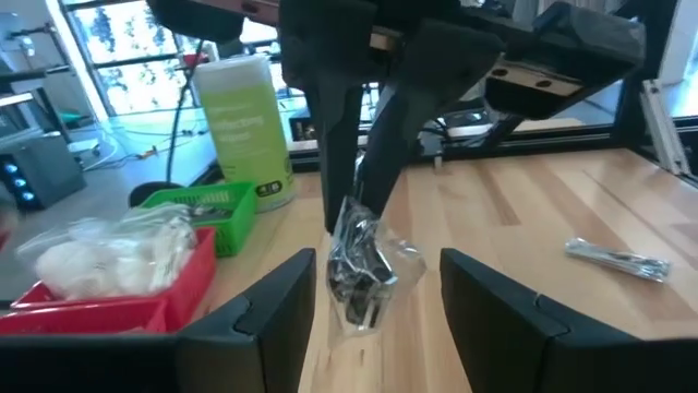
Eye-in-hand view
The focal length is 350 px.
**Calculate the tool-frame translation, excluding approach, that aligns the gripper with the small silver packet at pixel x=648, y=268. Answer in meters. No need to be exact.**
0.26 m right, then 0.11 m down

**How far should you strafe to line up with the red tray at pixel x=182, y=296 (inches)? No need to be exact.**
7 in left

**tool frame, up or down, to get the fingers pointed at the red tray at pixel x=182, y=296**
Down

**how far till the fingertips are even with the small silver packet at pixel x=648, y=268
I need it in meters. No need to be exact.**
Around 0.19 m

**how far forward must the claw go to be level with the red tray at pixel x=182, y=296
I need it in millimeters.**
Around 179 mm

